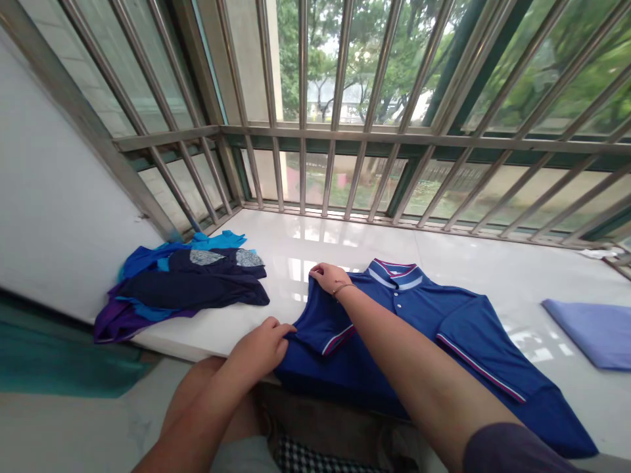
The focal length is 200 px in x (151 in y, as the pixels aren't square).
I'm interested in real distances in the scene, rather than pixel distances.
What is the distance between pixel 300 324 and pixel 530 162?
2.895ft

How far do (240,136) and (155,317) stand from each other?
80.8 centimetres

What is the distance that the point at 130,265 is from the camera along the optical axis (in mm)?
523

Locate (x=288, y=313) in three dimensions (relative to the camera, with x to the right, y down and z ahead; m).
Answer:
(-0.070, 0.263, 0.539)

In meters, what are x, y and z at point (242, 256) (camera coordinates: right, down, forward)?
(-0.233, 0.085, 0.649)

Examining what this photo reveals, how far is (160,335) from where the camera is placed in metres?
0.555

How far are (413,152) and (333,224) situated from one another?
0.470 meters

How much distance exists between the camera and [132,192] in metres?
0.481

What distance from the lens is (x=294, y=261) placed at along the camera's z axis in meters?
1.313

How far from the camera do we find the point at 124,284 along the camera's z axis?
506 mm

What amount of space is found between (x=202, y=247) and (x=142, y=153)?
0.376 metres

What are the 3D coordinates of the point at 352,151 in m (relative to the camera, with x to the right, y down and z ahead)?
(0.132, -0.396, 0.708)

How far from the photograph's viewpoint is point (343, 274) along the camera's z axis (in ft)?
1.817

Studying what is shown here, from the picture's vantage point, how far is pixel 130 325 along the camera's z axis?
1.529ft

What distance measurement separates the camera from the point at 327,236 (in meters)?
1.050

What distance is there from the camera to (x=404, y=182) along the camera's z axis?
0.775 meters

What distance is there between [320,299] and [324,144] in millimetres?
643

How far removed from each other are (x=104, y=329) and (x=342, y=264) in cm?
98.9
